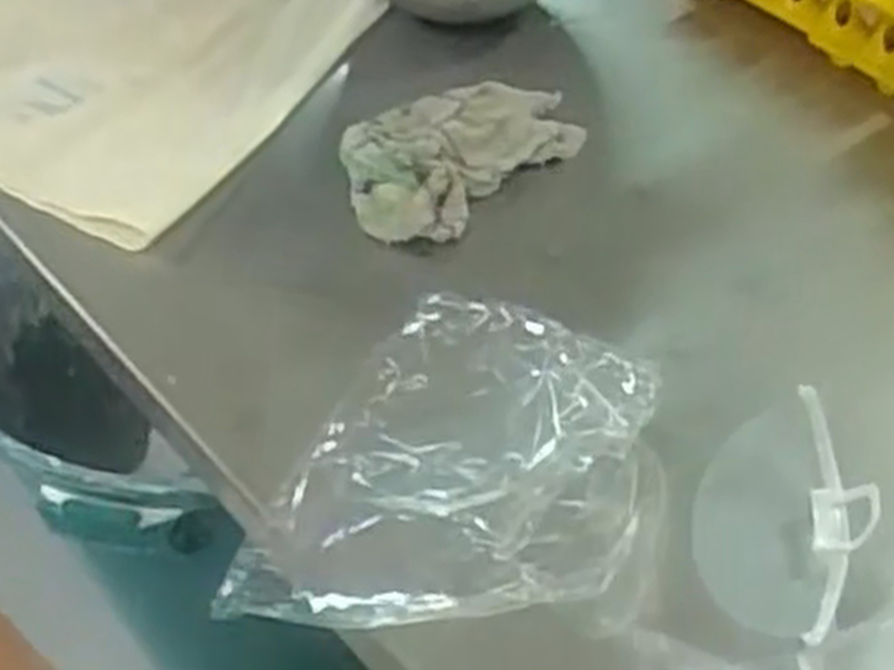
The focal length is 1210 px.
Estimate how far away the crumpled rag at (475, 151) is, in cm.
79.3
